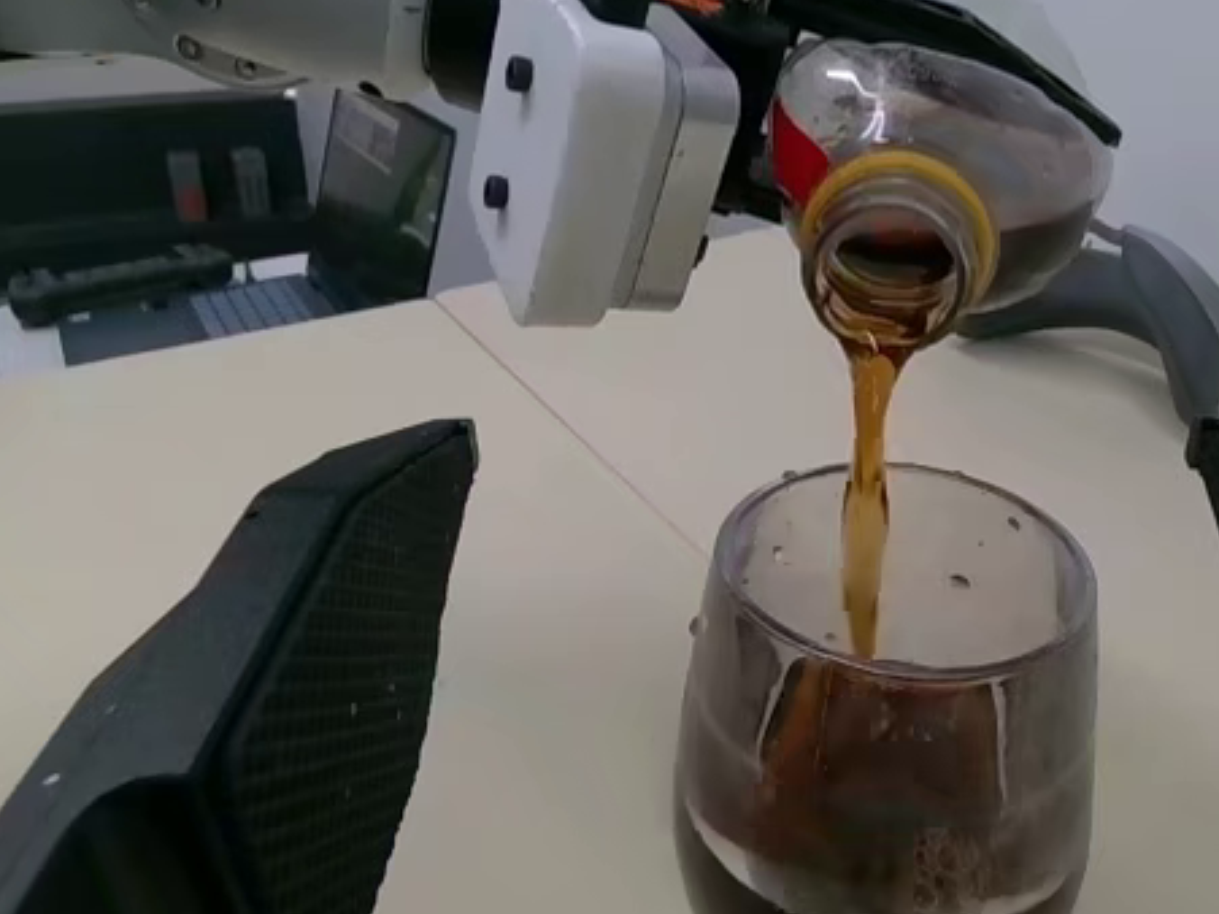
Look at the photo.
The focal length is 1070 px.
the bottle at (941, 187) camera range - 16 cm
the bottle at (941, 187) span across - 6 cm
